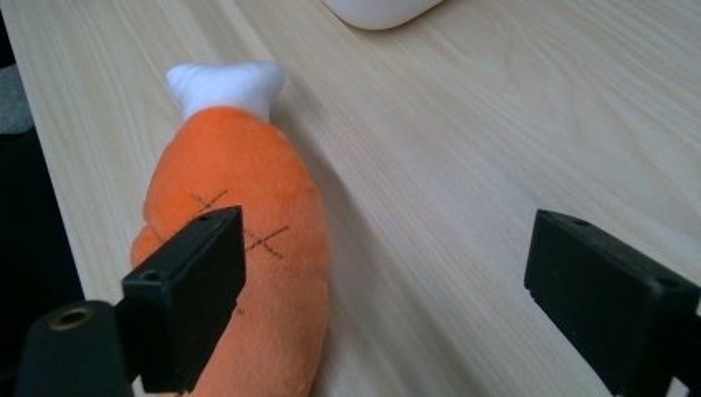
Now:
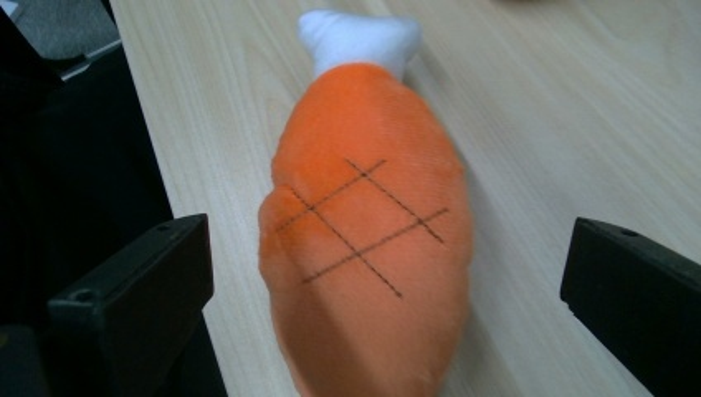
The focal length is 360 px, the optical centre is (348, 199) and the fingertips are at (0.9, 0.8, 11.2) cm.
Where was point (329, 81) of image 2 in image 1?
[188, 126]
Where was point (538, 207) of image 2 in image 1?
[406, 214]
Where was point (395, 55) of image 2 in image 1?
[253, 95]
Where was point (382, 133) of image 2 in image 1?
[226, 166]
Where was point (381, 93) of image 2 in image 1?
[230, 131]
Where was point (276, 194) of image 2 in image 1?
[141, 234]
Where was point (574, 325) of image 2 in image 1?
[452, 321]
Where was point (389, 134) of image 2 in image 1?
[233, 167]
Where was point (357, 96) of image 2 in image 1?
[207, 136]
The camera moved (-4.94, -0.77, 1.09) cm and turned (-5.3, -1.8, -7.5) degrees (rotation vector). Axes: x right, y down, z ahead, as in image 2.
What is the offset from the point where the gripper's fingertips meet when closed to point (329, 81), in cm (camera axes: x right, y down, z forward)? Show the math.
Same point in image 1: (188, 126)
Lens distortion: small
Corrected for the turn = (188, 126) rotated by (5.3, 1.8, 7.5) degrees = (211, 72)
Disparity in x = 211 - 329 = -118 px
Pixels from centre = 211 - 348 = -137 px
Depth = (focal length · move right - pixels from centre · move ahead) / disparity = (360 · (-4.94) - (-137) · 1.09) / (-118) = (-1778.4 - (-149.33)) / (-118) = -1629.07 / (-118) = 13.8 cm
Right of the camera = (x - centre x) · depth / focal length = (329 - 348) · 13.8 / 360 = -0.7 cm
Down from the camera = (y - centre y) · depth / focal length = (81 - 199) · 13.8 / 360 = -4.5 cm
From the fingertips = (right, down, depth) - fingertips = (-0.7, -4.5, 13.8) - (0.9, 0.8, 11.2) = (-1.6, -5.3, 2.6) cm
Is that point where the fingertips would close? no
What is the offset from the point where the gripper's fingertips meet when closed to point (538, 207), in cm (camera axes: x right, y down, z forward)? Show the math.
Same point in image 1: (406, 214)
Lens distortion: small
Corrected for the turn = (406, 214) rotated by (5.3, 1.8, 7.5) degrees = (417, 189)
Disparity in x = 417 - 538 = -121 px
Pixels from centre = 417 - 348 = 69 px
Depth = (focal length · move right - pixels from centre · move ahead) / disparity = (360 · (-4.94) - 69 · 1.09) / (-121) = (-1778.4 - 75.21) / (-121) = -1853.61 / (-121) = 15.3 cm
Right of the camera = (x - centre x) · depth / focal length = (538 - 348) · 15.3 / 360 = 8.1 cm
Down from the camera = (y - centre y) · depth / focal length = (207 - 199) · 15.3 / 360 = 0.3 cm
From the fingertips = (right, down, depth) - fingertips = (8.1, 0.3, 15.3) - (0.9, 0.8, 11.2) = (7.2, -0.5, 4.1) cm
Is that point where the fingertips would close? no
